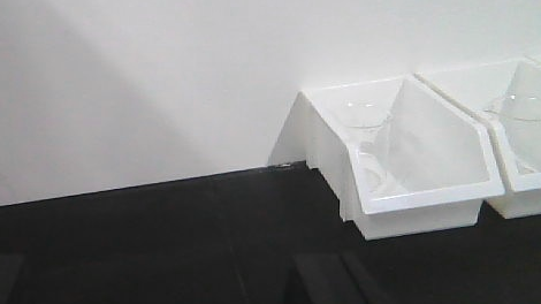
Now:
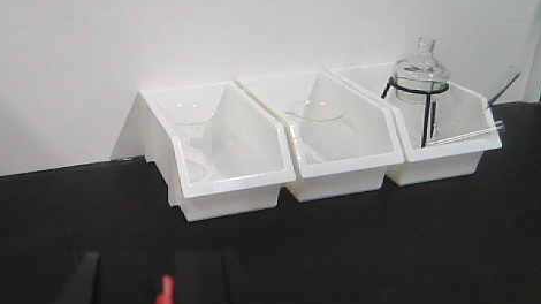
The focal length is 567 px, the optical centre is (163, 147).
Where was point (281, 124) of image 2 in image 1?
[483, 126]
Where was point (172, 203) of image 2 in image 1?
[344, 217]
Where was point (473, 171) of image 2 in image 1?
out of view
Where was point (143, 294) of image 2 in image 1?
on the gripper
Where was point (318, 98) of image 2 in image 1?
[520, 92]
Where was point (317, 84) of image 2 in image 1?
[518, 75]
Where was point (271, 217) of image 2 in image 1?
[468, 236]
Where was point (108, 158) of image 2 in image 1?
[265, 164]
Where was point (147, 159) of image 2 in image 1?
[310, 165]
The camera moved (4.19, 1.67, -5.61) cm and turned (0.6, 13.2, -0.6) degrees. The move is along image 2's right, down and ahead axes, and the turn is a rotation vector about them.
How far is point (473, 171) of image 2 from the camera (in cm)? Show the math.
Same point in image 1: out of view, so can't triangulate
Depth ≈ 84.0 cm
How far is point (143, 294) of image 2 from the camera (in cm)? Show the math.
Same point in image 1: it moves with the camera, so can't triangulate
Depth ≈ 10.1 cm
